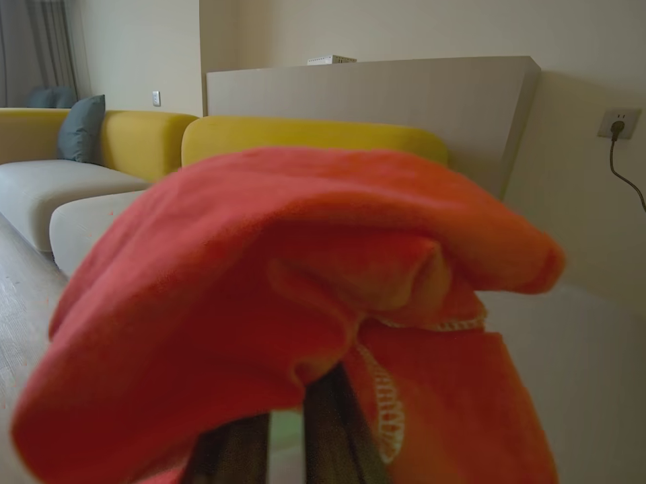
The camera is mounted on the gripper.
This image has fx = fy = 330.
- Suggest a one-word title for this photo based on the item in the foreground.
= Fabric
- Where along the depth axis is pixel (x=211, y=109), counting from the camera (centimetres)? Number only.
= 174
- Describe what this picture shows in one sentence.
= A gripper holds a bunched-up red-orange cloth in a room with a yellow and light grey sofa behind it.
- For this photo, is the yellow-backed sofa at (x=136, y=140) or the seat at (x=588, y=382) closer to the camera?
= seat
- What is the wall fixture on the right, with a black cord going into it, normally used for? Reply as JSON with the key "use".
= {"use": "supplying electrical power to plugged-in devices"}
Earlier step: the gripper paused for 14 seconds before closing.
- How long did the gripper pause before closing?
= The gripper paused for 14 seconds before closing.
